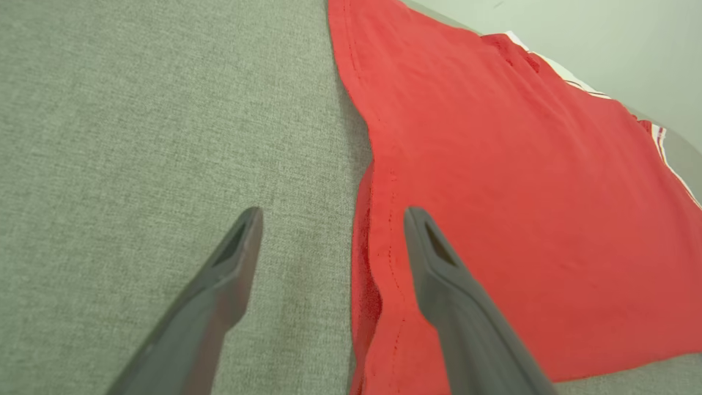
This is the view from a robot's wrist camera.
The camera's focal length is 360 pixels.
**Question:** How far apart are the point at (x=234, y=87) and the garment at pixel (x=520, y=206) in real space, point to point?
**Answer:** Around 18.3 centimeters, point to point.

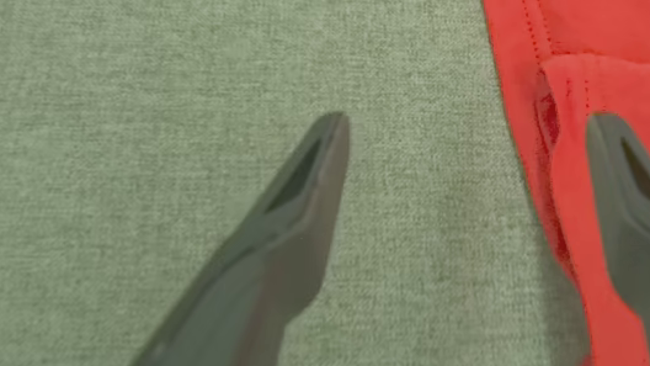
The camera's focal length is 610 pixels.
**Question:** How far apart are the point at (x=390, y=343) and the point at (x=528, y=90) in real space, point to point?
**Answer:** Around 7.2 centimeters, point to point.

